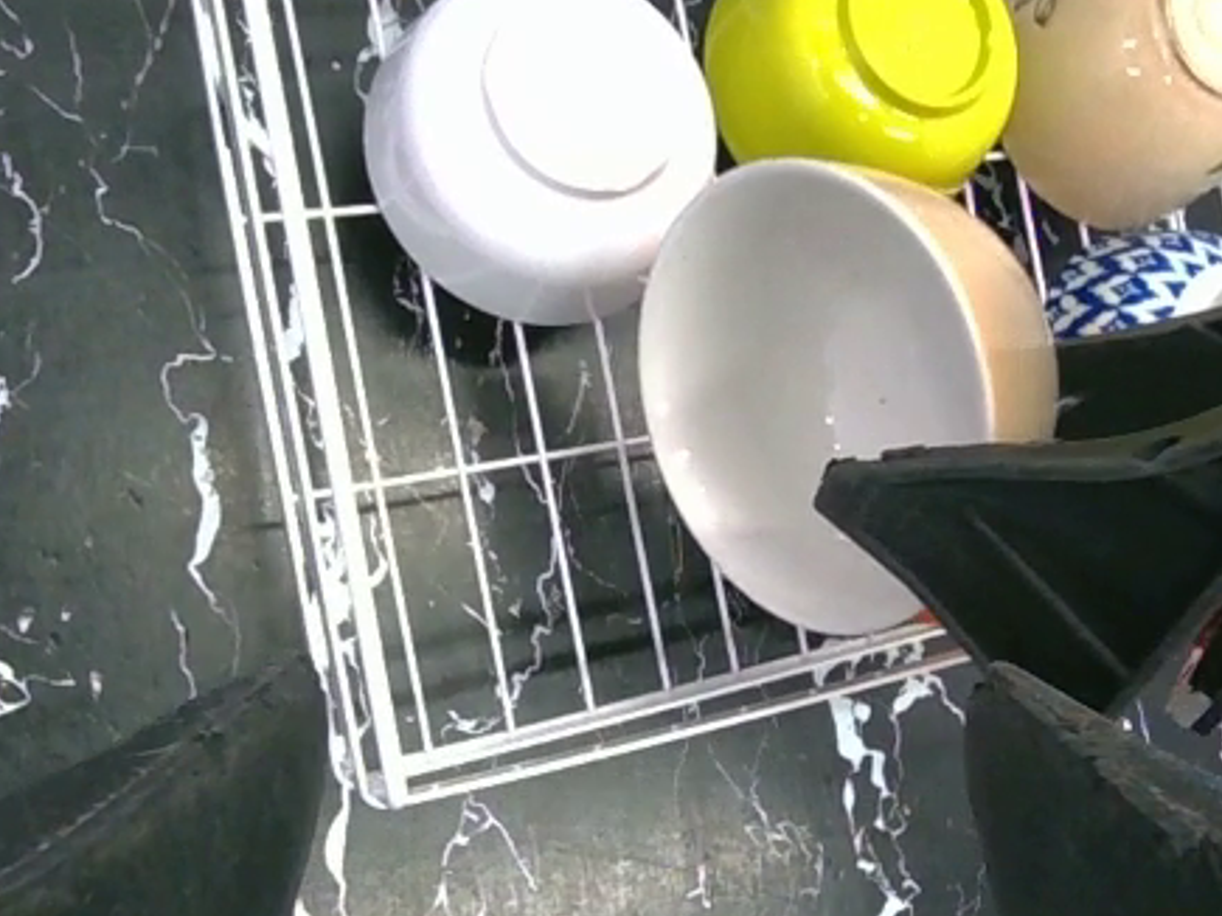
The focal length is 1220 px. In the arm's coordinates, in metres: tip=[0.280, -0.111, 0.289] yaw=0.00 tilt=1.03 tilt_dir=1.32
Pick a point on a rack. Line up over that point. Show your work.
Rack: pixel (537, 639)
Going straight down, the gripper lands at: (334, 667)
Offset right in the picture ≈ 0.069 m
Offset up in the picture ≈ 0.010 m
Picture right, in the arm's axes = (cos(yaw), sin(yaw)) = (cos(0.00), sin(0.00)) = (1.000, 0.000)
Picture up, in the arm's axes = (-sin(yaw), cos(yaw)) = (0.000, 1.000)
Move = offset right × picture right + offset up × picture up = 0.069 × (1.000, 0.000) + 0.010 × (0.000, 1.000) = (0.069, 0.010) m
Goal = tip + move = (0.280, -0.111) + (0.069, 0.010) = (0.349, -0.101) m
Distance to move = √(0.069² + 0.010²) = 0.070 m
Lined up already (within 0.02 m)? 0.070 ≥ 0.02, so no
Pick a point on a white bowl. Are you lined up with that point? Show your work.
White bowl: pixel (537, 130)
Going straight down, the gripper lands at: (334, 667)
Offset right in the picture ≈ 0.037 m
Offset up in the picture ≈ 0.150 m
Picture right, in the arm's axes = (cos(yaw), sin(yaw)) = (cos(0.00), sin(0.00)) = (1.000, 0.000)
Picture up, in the arm's axes = (-sin(yaw), cos(yaw)) = (0.000, 1.000)
Move = offset right × picture right + offset up × picture up = 0.037 × (1.000, 0.000) + 0.150 × (0.000, 1.000) = (0.037, 0.150) m
Goal = tip + move = (0.280, -0.111) + (0.037, 0.150) = (0.317, 0.039) m
Distance to move = √(0.037² + 0.150²) = 0.154 m
Lined up (within 0.02 m)? 0.154 ≥ 0.02, so no
